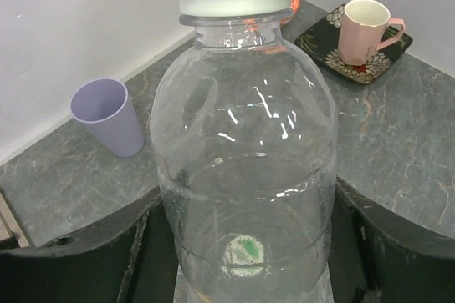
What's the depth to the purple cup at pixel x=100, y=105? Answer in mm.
around 538 mm
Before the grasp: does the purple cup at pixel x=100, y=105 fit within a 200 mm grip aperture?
yes
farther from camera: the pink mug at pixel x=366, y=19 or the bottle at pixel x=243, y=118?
the pink mug
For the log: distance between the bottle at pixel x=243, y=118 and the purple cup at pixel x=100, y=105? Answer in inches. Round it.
around 21 in
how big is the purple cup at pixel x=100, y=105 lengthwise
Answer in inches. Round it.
around 5 in
